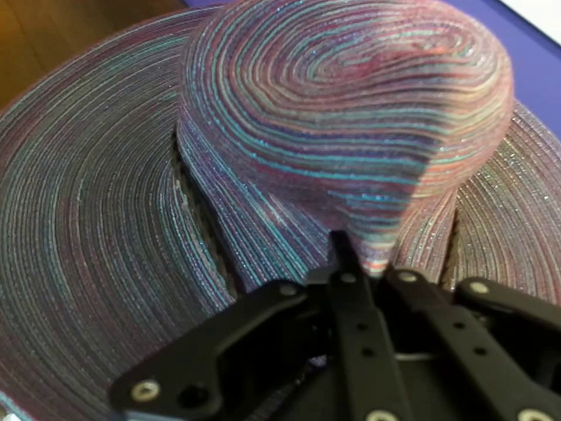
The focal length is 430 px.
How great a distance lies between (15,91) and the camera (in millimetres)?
521

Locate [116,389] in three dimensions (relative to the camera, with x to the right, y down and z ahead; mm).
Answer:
(-32, 35, 84)

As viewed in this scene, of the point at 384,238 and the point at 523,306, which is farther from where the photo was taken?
the point at 384,238

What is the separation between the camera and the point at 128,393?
0.273ft

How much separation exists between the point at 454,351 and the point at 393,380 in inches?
0.74

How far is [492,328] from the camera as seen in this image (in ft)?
0.373

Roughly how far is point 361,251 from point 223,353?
69mm

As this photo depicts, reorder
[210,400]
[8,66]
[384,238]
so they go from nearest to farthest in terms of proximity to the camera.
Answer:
[210,400] → [384,238] → [8,66]

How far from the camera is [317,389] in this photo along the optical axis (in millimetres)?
87

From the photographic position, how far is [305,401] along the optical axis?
0.084 meters

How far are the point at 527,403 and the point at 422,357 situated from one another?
1.05 inches

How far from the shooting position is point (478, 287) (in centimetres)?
12.0

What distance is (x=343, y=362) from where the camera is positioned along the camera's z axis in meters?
0.086

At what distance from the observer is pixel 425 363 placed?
0.094 m

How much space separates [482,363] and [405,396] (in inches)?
0.80

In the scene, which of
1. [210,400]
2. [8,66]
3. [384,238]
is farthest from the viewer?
[8,66]

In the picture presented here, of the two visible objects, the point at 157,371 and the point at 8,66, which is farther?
the point at 8,66

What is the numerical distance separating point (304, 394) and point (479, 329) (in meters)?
0.042

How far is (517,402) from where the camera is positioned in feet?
0.238

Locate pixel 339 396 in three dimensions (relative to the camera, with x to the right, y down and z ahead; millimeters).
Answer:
(11, 36, 82)

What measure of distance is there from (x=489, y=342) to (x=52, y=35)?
2.221 feet

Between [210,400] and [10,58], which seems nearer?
[210,400]

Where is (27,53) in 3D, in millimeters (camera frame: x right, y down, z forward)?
(-332, -206, 557)
